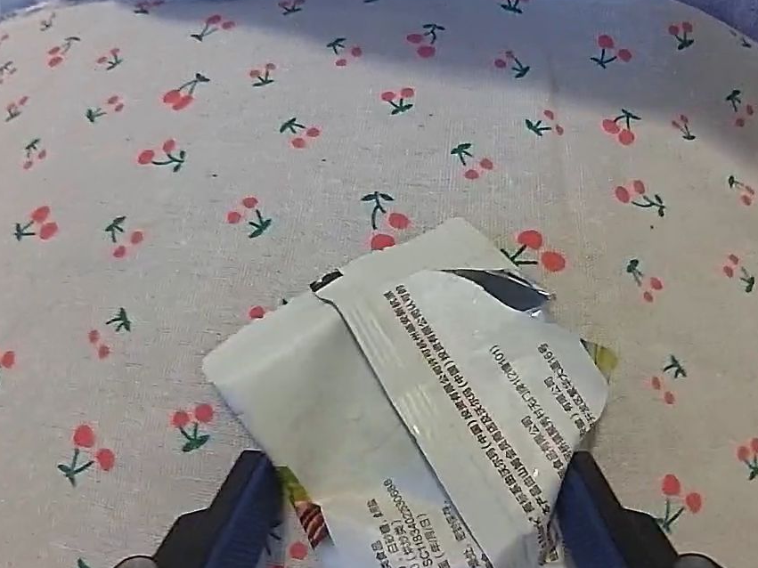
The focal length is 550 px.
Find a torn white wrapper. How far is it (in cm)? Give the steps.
Pixel: (428, 410)
Opposite edges: (326, 522), (591, 360)
Span in the image = √((591 - 326)² + (522 - 360)²) = 311 px
Physical span ≈ 7.1 cm
Depth = focal length × physical span / span in the image = 550 × 7.1 / 311 = 12.6 cm
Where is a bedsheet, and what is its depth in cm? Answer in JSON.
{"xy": [52, 209], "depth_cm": 14.2}
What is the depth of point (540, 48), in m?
0.18
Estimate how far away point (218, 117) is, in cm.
15.9
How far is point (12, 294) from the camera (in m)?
0.13
